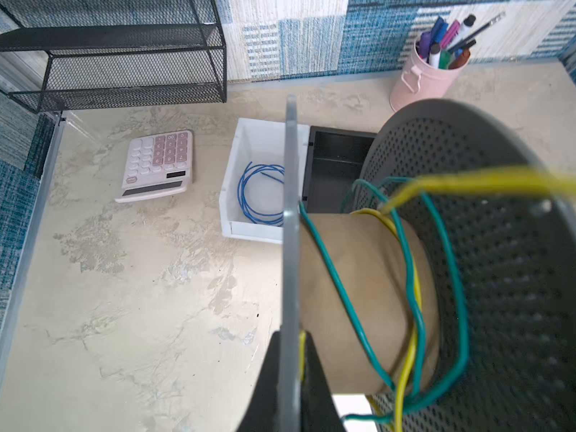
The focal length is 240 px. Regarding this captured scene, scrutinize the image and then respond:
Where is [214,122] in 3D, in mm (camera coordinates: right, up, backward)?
(-152, 182, -501)

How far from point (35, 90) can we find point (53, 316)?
40.4 centimetres

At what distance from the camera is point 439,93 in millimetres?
428

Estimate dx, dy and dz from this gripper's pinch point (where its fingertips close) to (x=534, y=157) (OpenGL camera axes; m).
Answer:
(0.064, 0.063, 0.033)

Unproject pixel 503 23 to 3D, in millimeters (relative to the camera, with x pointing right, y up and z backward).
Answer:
(453, 376, -483)

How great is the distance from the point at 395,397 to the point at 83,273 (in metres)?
0.49

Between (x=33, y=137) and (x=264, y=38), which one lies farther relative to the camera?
(x=33, y=137)

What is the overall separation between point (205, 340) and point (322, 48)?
56.0 cm

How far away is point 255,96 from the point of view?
519 mm

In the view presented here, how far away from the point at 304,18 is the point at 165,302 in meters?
0.53

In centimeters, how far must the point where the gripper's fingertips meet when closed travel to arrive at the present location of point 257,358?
31.5

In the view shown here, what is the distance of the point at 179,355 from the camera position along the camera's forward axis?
14.67 inches

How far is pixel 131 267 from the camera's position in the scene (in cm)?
41.5

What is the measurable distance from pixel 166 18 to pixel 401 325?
0.54 metres

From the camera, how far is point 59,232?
437 mm

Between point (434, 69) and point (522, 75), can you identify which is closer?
point (434, 69)

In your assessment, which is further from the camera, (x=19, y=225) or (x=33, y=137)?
(x=33, y=137)

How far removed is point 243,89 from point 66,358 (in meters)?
0.54

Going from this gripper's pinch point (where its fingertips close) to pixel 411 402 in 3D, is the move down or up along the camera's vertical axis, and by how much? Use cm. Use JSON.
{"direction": "down", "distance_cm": 2.8}

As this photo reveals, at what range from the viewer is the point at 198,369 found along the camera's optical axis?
367mm

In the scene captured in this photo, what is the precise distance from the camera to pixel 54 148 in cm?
49.8

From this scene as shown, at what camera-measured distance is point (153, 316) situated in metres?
0.39

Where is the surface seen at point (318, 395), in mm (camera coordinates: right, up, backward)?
(8, -45, -66)

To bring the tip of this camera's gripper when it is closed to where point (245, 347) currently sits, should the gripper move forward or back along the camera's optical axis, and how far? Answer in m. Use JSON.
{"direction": "forward", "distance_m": 0.277}

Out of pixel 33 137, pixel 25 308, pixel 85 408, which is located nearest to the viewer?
pixel 85 408

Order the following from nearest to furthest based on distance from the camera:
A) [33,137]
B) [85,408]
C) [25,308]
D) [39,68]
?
[85,408] → [25,308] → [39,68] → [33,137]

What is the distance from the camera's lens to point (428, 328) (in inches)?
3.71
